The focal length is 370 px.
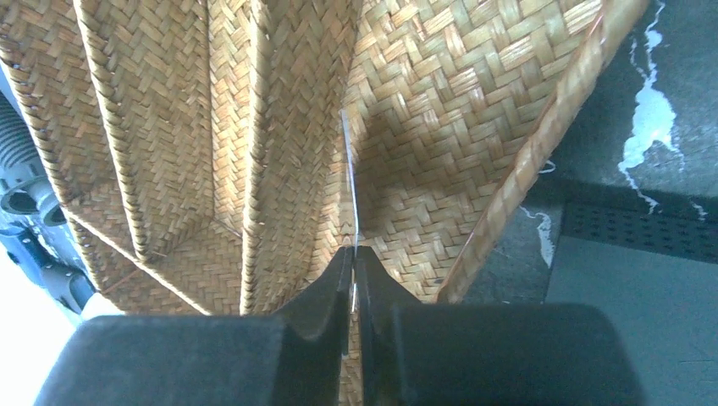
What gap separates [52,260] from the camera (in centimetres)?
57.3

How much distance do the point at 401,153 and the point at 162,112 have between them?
0.411 ft

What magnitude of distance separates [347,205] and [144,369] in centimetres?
16.9

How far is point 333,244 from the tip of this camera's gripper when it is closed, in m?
0.073

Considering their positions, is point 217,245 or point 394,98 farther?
point 217,245

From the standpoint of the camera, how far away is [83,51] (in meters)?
0.219

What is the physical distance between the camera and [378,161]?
0.571 feet

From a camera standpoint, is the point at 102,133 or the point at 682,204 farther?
the point at 102,133

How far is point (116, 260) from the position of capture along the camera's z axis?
0.312 meters

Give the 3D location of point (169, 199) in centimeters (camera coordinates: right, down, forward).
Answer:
(-11.5, -0.5, 22.2)

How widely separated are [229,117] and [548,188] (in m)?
0.171

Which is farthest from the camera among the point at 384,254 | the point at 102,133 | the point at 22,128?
the point at 22,128

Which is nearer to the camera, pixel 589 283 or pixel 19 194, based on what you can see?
pixel 589 283

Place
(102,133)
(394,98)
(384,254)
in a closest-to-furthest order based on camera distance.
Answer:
(394,98) → (384,254) → (102,133)

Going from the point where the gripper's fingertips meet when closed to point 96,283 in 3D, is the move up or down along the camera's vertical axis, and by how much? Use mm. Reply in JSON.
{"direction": "down", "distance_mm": 45}

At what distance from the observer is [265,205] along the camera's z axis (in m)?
0.151

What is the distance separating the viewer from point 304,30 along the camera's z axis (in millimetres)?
117

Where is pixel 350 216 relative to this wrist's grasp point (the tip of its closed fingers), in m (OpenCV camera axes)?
(-0.003, -0.013, 0.053)

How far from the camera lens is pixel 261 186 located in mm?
140

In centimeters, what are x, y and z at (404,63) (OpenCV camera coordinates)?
(1.8, -5.7, 14.5)

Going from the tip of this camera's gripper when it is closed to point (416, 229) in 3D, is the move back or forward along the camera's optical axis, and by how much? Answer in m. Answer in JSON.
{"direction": "forward", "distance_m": 0.033}

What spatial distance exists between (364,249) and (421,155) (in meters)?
0.050

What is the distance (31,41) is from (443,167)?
0.226 meters

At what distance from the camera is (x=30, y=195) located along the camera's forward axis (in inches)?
12.52

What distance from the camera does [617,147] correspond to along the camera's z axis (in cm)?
12.5

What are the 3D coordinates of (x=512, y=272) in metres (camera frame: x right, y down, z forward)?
(0.071, 0.031, 0.171)

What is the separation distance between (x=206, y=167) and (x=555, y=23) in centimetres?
20.5
